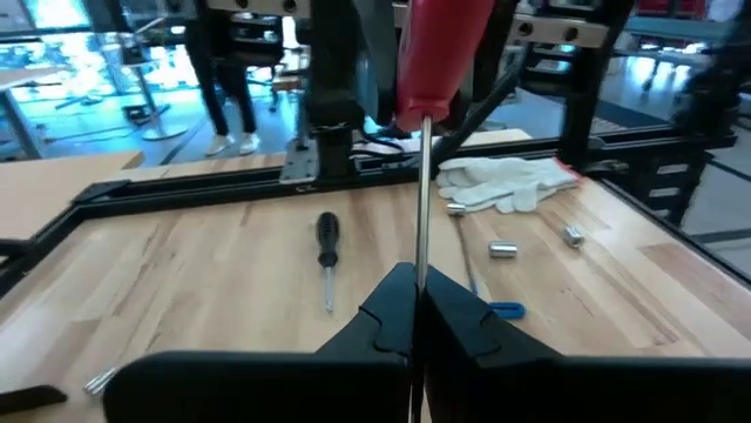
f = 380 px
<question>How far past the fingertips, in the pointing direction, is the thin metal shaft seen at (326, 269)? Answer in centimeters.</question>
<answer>About 25.8 centimeters along the axis.</answer>
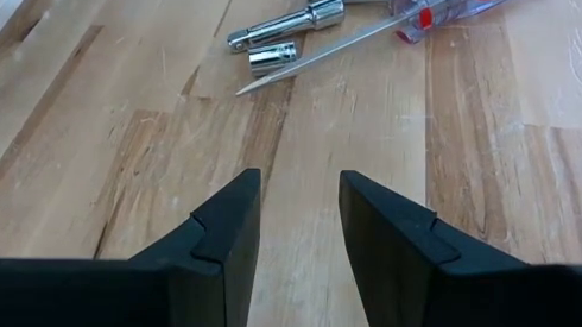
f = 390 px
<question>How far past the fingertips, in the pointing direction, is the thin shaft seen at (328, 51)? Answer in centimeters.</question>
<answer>About 12.5 centimeters along the axis.</answer>
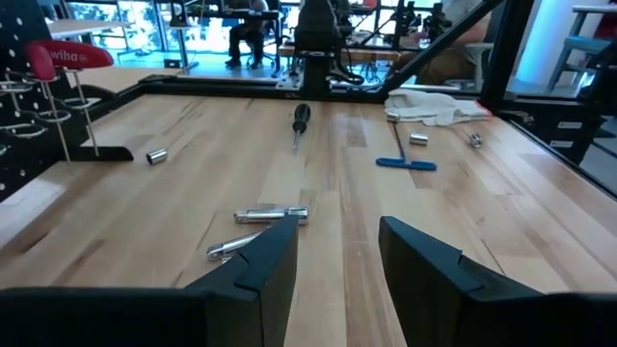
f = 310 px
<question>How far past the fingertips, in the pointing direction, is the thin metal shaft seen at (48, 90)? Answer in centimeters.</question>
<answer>About 20.1 centimeters along the axis.</answer>
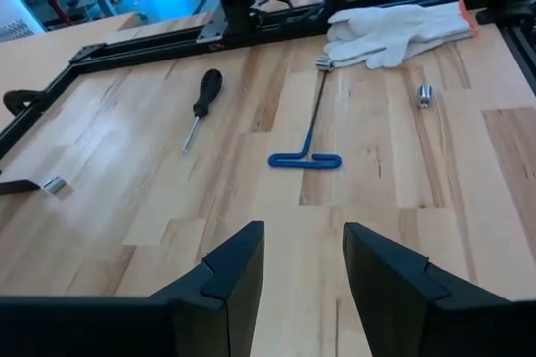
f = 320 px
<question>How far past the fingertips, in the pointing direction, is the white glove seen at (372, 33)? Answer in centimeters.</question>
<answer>About 38.9 centimeters along the axis.</answer>
